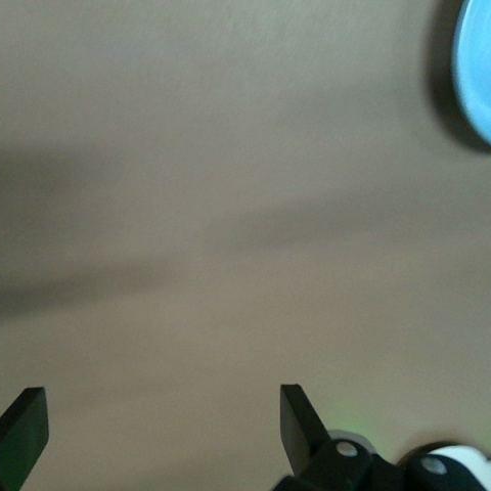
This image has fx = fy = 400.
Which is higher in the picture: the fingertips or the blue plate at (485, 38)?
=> the blue plate at (485, 38)
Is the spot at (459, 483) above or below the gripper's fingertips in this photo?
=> below
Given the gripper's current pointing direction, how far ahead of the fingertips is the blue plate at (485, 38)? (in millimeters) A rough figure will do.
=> 179
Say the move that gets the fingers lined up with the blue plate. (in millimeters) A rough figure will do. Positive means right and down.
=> [253, -210]
